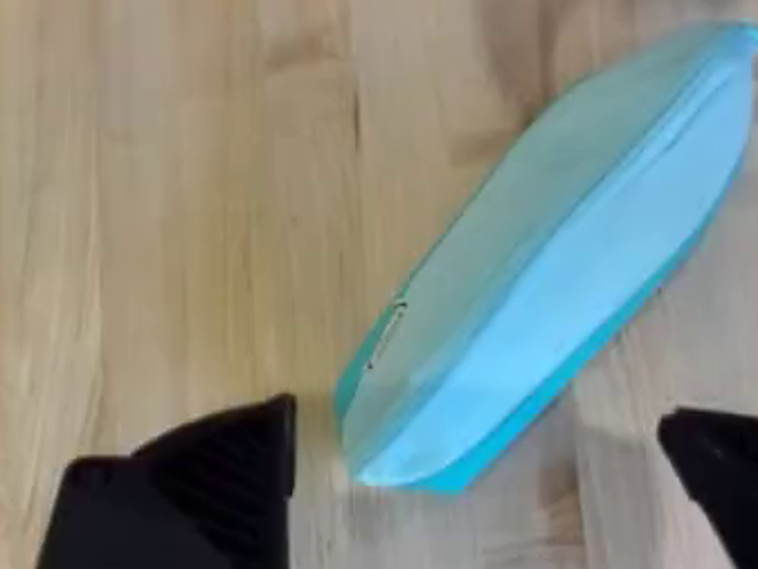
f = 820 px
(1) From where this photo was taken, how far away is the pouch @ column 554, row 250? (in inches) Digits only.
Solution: 11.5
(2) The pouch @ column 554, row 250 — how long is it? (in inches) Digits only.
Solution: 9.1
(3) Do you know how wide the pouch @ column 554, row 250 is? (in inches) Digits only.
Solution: 3.4
